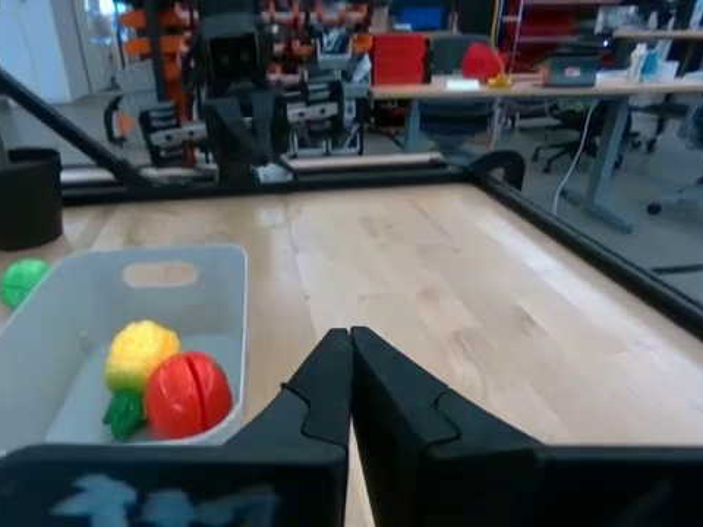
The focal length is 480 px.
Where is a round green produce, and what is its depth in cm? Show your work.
Position in the image: (27, 271)
Edge pixels: (2, 300), (36, 259)
Size in the image = √((36 − 2)² + (300 − 259)²) = 53 px
True size ≈ 4.5 cm
Depth = focal length × true size / size in the image = 480 × 4.5 / 53 = 40.8 cm
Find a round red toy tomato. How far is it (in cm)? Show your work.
Position in the image: (189, 400)
Edge pixels: (145, 408), (227, 381)
Size in the image = √((227 − 145)² + (408 − 381)²) = 86 px
True size ≈ 4.9 cm
Depth = focal length × true size / size in the image = 480 × 4.9 / 86 = 27.3 cm
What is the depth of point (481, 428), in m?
0.061
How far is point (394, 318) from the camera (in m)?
0.408
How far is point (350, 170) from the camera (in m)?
0.762
